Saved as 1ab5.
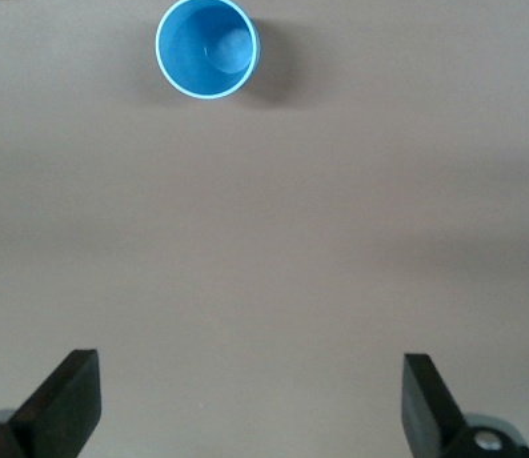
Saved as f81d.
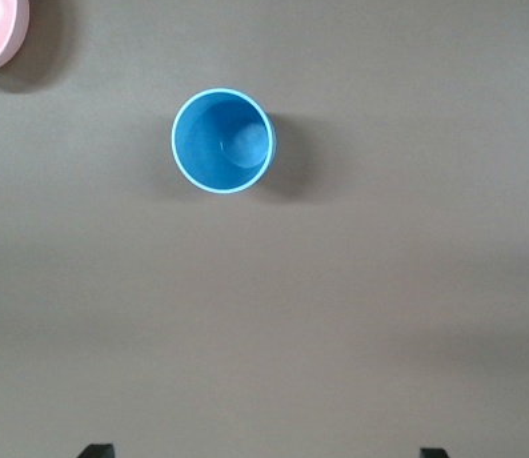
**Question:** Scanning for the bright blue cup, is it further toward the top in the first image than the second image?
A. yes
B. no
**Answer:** A.

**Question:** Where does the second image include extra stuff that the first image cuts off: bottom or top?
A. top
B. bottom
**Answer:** A.

